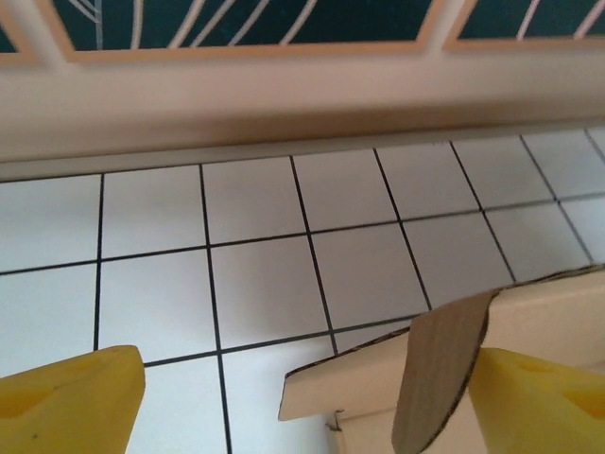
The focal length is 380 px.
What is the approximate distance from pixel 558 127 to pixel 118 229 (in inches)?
21.70

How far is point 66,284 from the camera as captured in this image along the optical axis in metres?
0.331

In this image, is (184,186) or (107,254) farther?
(184,186)

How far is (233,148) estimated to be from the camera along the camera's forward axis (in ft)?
1.378

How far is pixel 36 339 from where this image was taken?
308 mm

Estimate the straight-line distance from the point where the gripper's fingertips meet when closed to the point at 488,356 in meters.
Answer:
0.043

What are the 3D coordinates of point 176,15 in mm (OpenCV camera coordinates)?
(-100, -171, 297)

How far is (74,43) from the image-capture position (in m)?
0.300

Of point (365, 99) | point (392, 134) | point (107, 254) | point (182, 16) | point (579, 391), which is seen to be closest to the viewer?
point (579, 391)

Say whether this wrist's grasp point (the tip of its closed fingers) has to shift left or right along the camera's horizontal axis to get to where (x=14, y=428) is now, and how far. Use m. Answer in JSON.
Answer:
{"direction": "left", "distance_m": 0.046}

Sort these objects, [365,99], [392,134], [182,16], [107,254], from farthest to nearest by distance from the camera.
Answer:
[392,134]
[365,99]
[107,254]
[182,16]

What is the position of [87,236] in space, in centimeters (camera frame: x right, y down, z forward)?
(-20.3, 0.7, 35.3)

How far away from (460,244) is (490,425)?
0.335 metres

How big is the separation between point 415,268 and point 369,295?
2.31 inches

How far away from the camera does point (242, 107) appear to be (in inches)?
15.41

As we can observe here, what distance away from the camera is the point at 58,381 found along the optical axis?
72 mm

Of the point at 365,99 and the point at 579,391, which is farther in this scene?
the point at 365,99

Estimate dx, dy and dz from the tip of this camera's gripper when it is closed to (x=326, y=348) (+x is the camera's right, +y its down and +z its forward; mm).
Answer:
(21, 71, 236)

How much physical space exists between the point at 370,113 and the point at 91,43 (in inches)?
11.23

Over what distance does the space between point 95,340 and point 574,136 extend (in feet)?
1.969

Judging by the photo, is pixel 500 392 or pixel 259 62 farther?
pixel 259 62

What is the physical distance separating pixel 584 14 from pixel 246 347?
46.1cm

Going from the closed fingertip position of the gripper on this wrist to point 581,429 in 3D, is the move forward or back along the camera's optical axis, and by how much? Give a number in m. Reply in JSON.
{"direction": "back", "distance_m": 0.035}

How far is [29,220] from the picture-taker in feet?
1.161

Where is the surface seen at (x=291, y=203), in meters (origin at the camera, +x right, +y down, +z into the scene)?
(-0.010, -0.027, 0.394)

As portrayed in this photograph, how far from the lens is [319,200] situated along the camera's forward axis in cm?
39.9

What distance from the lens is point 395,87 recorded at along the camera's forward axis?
409 millimetres
